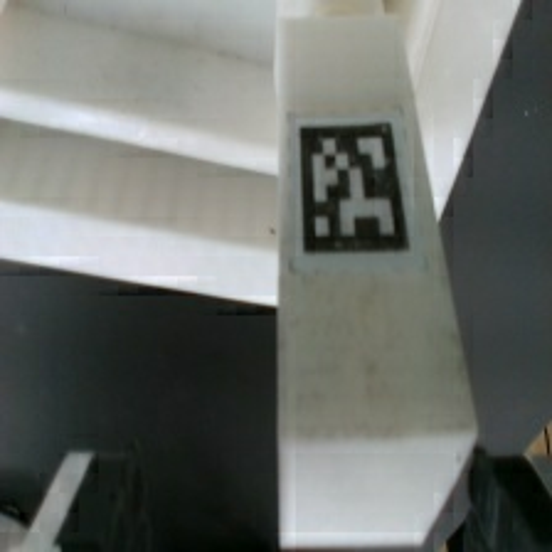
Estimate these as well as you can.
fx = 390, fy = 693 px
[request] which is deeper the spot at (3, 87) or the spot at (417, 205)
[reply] The spot at (3, 87)
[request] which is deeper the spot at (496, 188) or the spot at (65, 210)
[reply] The spot at (496, 188)
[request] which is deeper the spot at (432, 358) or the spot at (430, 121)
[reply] The spot at (430, 121)
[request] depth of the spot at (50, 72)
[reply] 132 millimetres
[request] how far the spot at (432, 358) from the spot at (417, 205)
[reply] 21 millimetres
